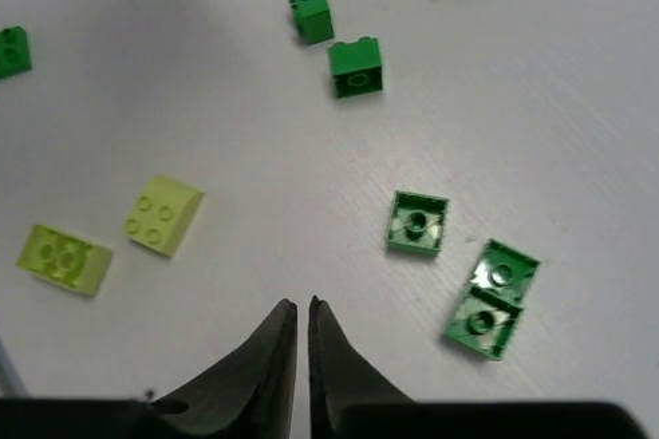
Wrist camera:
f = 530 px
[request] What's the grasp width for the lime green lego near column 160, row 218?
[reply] 1.4in
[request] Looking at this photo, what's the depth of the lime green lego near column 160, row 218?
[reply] 12.8in
